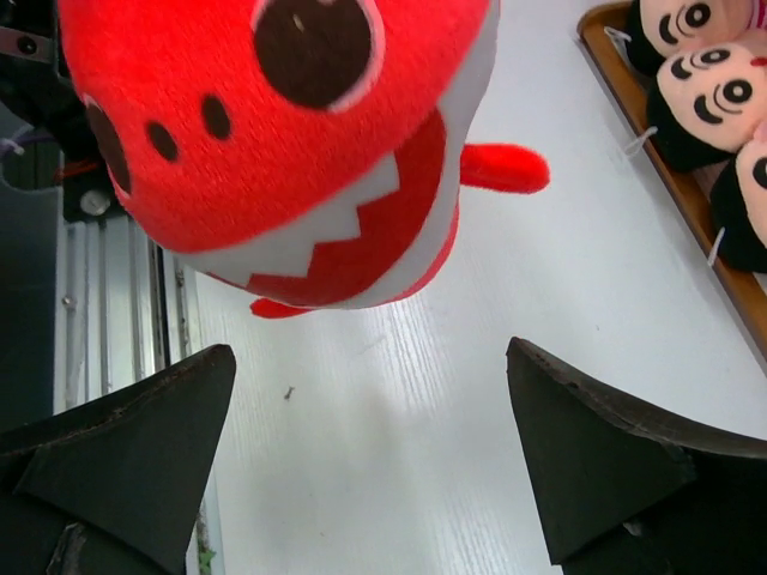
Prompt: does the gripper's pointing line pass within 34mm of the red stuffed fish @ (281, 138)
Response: No

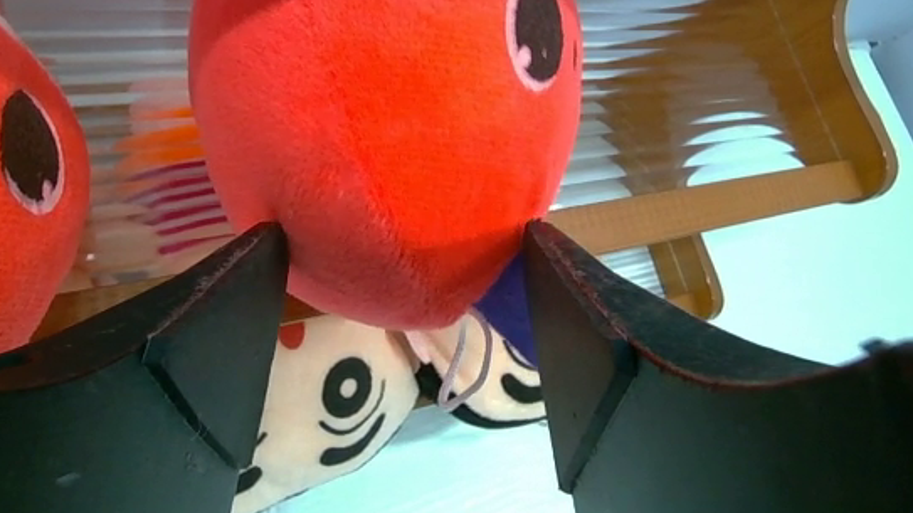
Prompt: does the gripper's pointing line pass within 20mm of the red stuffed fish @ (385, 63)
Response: No

